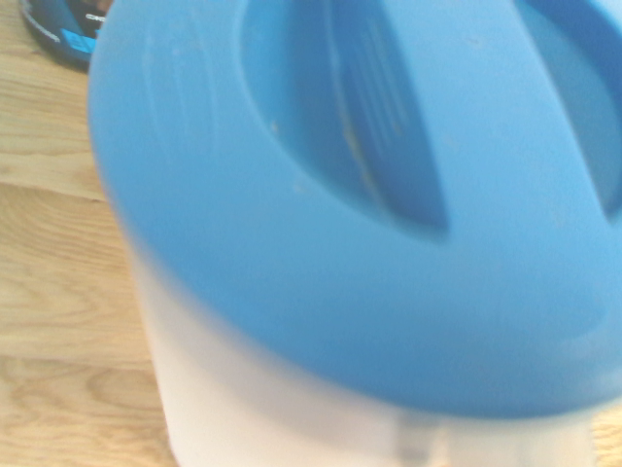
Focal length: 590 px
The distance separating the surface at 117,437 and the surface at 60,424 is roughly 0.027 m.
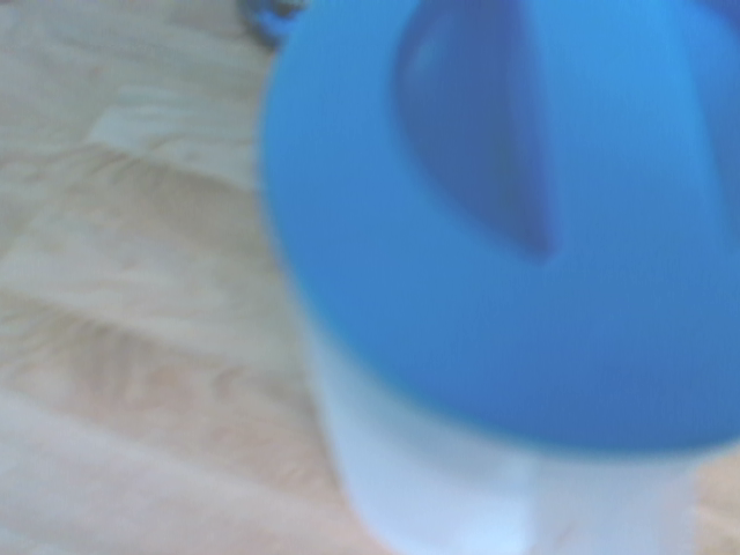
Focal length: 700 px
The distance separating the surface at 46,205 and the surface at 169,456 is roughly 0.165 m.
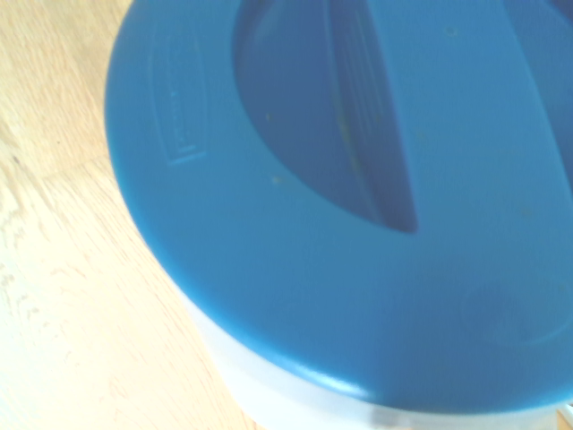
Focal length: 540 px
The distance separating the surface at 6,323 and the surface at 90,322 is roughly 0.060 m.
